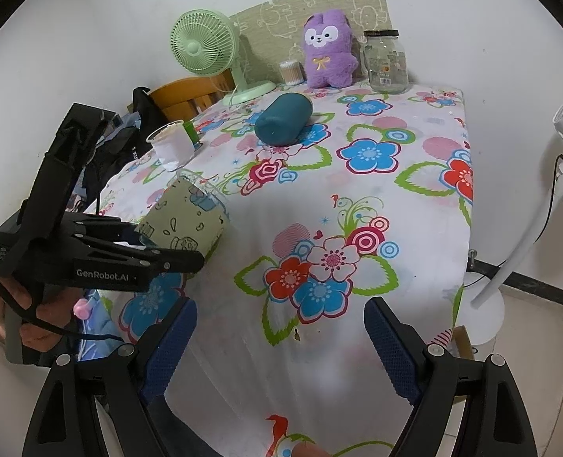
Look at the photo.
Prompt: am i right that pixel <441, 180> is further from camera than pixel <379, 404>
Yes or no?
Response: yes

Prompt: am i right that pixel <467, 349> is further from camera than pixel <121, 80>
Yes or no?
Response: no

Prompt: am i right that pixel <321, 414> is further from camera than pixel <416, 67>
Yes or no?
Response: no

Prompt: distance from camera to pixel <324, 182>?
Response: about 258 millimeters

